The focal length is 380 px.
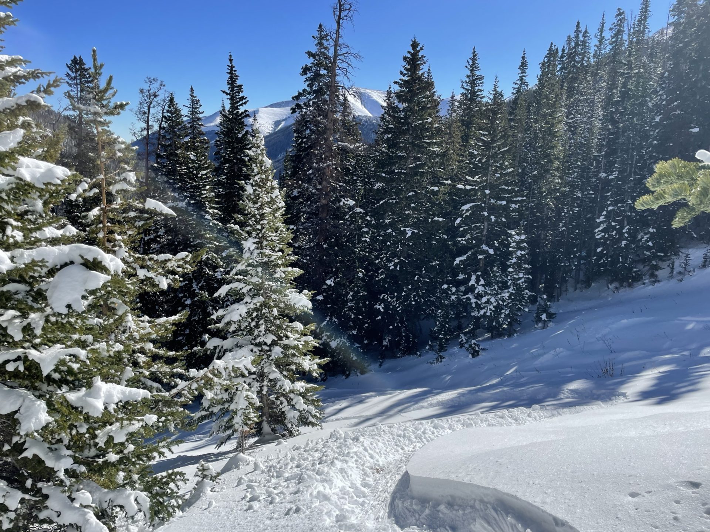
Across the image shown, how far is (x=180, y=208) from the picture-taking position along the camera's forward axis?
20.9 m

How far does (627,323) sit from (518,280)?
30.2 ft

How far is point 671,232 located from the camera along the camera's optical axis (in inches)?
1228

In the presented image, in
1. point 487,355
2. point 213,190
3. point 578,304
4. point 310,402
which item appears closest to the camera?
point 310,402

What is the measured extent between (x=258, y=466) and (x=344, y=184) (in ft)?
50.2

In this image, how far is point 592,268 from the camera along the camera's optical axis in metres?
35.7

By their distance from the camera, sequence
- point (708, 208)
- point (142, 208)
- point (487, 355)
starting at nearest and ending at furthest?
point (708, 208) → point (142, 208) → point (487, 355)

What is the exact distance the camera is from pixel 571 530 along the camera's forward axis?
12.8 feet

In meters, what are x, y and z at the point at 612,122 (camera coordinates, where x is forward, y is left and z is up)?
(36.50, -24.51, 13.69)

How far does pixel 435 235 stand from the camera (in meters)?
25.5

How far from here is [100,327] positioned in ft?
22.6

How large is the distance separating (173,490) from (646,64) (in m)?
55.2

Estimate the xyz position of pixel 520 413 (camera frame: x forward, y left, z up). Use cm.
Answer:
(1152, -496, -444)

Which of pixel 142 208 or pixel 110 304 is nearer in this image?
pixel 110 304

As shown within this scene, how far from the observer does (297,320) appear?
1972 centimetres

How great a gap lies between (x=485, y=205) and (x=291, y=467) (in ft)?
73.3

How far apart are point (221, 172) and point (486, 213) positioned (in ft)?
64.7

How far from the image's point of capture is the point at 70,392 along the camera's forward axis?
199 inches

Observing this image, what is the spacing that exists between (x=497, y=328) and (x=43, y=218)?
25.8m

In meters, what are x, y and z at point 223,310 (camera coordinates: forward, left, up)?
(12.87, 4.42, -1.51)

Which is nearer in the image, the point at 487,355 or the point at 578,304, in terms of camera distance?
the point at 487,355

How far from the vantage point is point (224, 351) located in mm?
12750

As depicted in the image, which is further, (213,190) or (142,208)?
(213,190)
